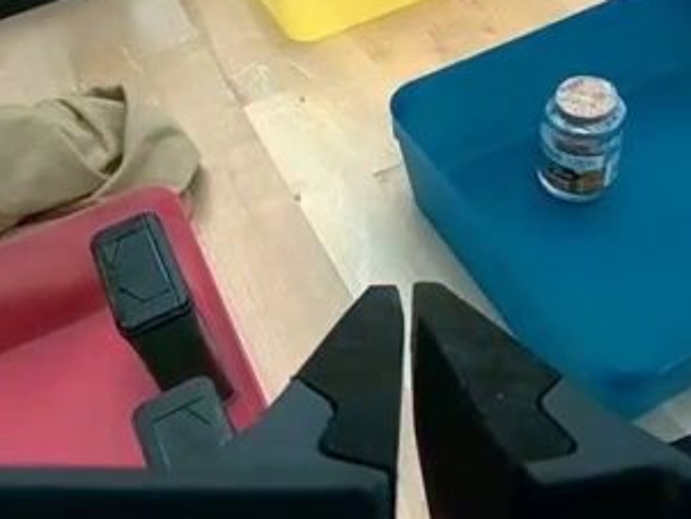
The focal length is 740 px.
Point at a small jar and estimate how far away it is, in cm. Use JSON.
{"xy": [584, 141], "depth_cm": 36.6}
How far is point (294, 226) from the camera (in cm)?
41.3
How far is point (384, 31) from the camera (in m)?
0.520
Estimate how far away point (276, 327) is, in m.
0.371
